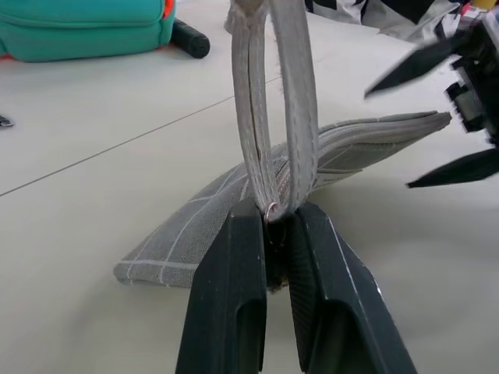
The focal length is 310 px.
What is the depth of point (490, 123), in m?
0.202
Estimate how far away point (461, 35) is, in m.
0.194
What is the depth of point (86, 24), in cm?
35.4
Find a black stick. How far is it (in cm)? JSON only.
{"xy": [191, 40], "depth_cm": 44.6}
